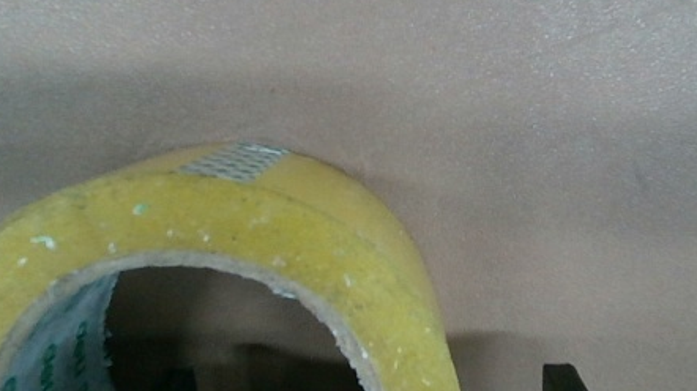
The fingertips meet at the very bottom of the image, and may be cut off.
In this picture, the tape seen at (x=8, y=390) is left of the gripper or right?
Left.
